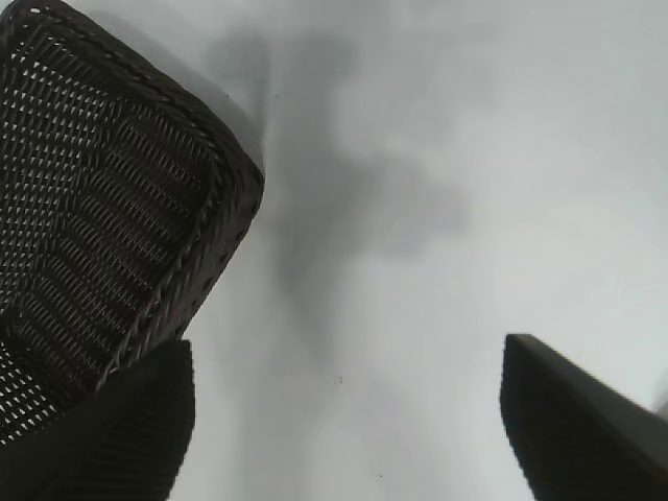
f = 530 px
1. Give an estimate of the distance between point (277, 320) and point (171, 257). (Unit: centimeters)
approx. 9.0 cm
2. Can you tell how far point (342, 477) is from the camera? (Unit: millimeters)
approx. 334 mm
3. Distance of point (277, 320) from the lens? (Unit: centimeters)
approx. 35.5 cm
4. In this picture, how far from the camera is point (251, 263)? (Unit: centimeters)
approx. 36.4 cm
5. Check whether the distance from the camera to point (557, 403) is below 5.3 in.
yes
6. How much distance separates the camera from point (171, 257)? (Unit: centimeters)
approx. 37.7 cm
